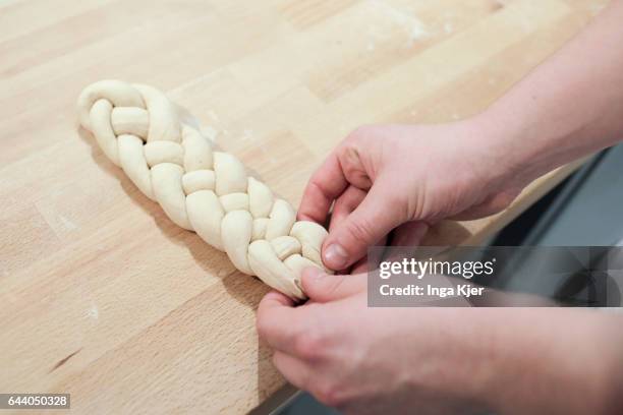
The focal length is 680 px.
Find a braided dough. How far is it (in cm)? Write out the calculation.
Pixel: (201, 184)
Edge pixels: (85, 89), (323, 268)
Size in the image = sqrt((323 - 85)^2 + (268 - 89)^2) = 298 px
Actual size ≈ 23.0 cm
Distance = focal length * actual size / size in the image = 680 * 23.0 / 298 = 52.5 cm
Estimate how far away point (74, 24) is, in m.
0.66
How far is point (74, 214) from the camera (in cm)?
54.9
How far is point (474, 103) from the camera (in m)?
0.63
